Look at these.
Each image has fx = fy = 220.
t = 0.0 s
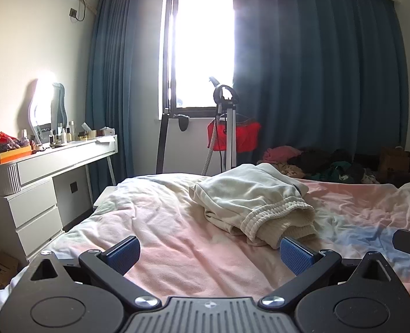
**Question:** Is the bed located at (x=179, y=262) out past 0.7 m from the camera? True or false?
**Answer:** False.

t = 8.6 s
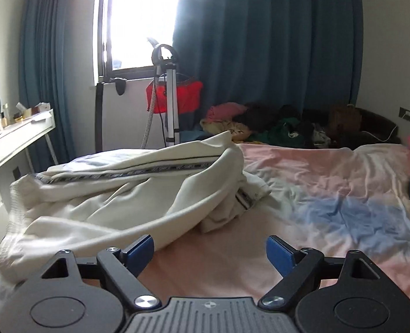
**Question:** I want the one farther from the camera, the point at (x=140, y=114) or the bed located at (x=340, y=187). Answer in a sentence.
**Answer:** That would be the point at (x=140, y=114).

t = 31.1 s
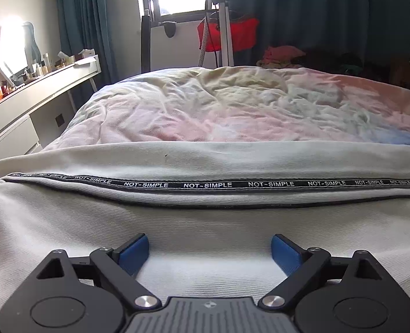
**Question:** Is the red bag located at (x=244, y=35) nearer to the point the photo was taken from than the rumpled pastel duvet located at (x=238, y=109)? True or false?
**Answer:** False.

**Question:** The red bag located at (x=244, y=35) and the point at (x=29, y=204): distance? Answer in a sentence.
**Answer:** It comes to 1.32 m.

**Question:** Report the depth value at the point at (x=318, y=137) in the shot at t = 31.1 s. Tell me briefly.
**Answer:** Estimated at 0.30 m.

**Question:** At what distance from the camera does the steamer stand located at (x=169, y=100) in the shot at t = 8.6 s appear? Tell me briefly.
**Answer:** Estimated at 1.23 m.

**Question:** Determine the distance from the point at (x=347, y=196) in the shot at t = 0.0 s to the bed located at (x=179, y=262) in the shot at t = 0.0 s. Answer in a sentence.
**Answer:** They're about 0.61 m apart.

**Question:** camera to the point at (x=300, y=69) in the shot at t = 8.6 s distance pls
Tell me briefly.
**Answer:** Approximately 1.64 m.

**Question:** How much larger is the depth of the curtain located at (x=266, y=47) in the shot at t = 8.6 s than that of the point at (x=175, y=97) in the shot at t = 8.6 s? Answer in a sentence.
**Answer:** The curtain located at (x=266, y=47) in the shot at t = 8.6 s is 0.32 m farther back.

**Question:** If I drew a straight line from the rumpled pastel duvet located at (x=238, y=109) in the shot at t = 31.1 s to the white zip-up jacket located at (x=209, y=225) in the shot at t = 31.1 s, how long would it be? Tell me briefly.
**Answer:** Estimated: 0.29 m.

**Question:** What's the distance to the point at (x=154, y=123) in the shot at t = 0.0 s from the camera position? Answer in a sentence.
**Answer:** It's 2.10 m away.

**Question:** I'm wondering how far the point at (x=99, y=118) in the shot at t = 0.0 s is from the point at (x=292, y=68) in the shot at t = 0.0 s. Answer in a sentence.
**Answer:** That's roughly 2.00 m.

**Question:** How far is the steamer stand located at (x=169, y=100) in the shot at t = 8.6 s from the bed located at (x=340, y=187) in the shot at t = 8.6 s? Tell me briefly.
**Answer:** About 1.01 m.

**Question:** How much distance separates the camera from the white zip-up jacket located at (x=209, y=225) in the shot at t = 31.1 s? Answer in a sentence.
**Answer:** It's about 0.16 m away.

